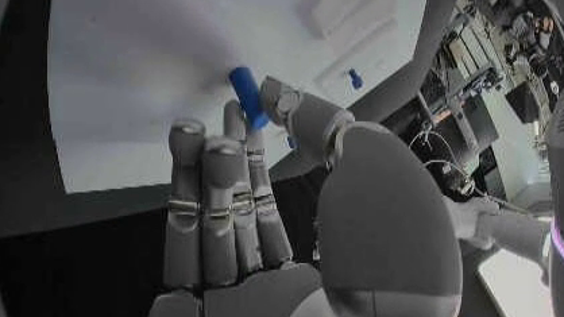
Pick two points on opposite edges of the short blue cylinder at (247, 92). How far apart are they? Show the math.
Physical size ≈ 4.4 cm
Edge pixels: (237, 68), (262, 128)
Size in the image = √((262 - 237)² + (128 - 68)²) = 65 px
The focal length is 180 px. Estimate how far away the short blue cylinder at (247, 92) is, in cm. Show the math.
Distance from the camera = focal length · physical size / size in the image = 180 · 4.4 / 65 = 12.2 cm
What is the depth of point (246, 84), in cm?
12.2
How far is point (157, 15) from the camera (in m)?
0.069
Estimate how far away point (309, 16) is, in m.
0.126
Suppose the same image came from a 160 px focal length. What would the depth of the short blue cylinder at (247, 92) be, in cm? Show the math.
Distance from the camera = focal length · physical size / size in the image = 160 · 4.4 / 65 = 10.8 cm
